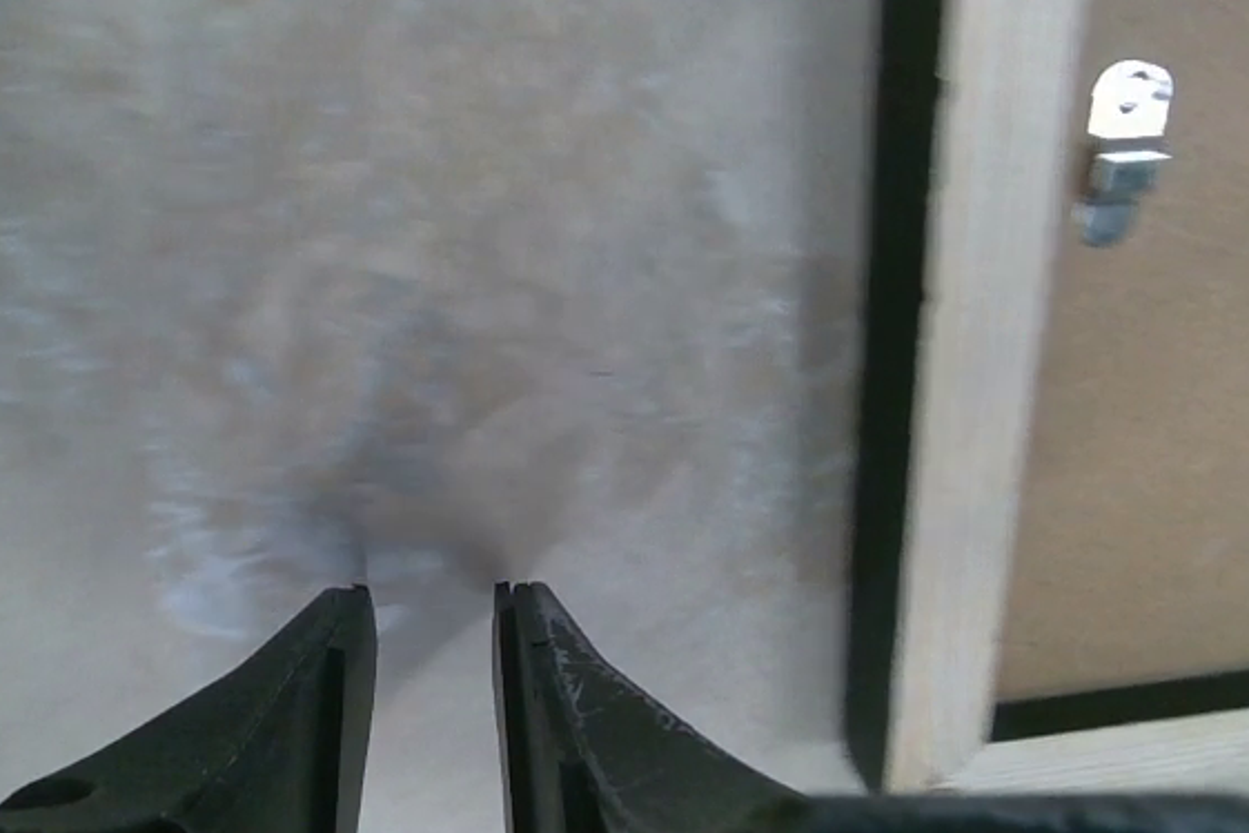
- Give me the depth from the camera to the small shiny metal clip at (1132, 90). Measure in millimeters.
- I'd estimate 130 mm.
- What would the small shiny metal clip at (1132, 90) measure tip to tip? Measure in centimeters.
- 2.5 cm end to end.
